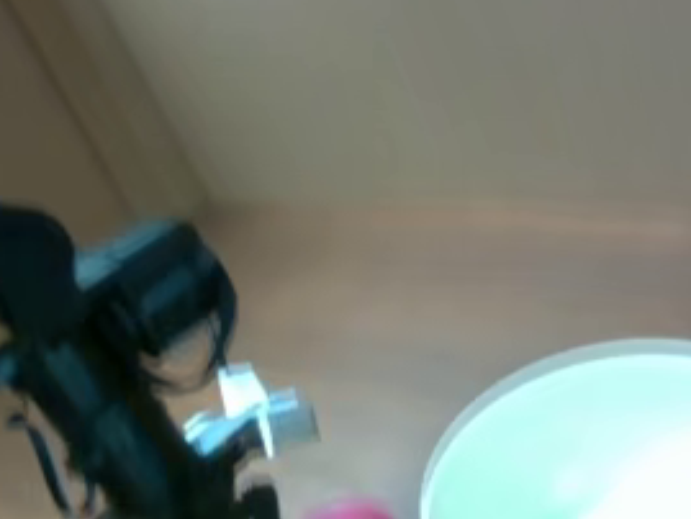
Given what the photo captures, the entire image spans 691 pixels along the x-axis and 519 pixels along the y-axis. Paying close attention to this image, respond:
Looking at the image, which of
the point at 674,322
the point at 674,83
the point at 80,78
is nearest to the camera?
the point at 674,322

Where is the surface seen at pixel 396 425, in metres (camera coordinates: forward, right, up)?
(0.614, 0.034, -0.120)

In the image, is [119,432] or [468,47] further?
[468,47]

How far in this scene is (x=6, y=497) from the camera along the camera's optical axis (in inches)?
28.91

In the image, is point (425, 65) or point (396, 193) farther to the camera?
point (396, 193)

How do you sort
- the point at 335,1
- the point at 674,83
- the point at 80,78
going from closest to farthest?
the point at 674,83 → the point at 335,1 → the point at 80,78

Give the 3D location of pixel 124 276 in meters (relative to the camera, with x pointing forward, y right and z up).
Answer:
(0.430, -0.118, -0.009)

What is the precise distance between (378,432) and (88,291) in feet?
0.906

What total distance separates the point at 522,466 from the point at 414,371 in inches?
8.69

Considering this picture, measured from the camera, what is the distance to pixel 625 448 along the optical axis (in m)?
0.443

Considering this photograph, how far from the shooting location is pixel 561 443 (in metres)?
0.445

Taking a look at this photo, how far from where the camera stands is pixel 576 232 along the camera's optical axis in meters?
0.731

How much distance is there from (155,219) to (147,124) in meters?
0.127

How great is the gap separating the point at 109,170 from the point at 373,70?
16.44 inches

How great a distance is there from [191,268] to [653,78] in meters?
0.380

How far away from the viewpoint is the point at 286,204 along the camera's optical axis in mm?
1031

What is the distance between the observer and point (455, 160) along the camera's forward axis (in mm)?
818

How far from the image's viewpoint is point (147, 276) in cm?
44.0

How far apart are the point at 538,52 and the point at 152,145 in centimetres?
57.3

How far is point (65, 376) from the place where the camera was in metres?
0.403

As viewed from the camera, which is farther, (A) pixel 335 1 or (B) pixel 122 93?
(B) pixel 122 93

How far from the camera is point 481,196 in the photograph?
0.828 metres

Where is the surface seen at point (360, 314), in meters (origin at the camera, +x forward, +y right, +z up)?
(0.755, 0.010, -0.050)
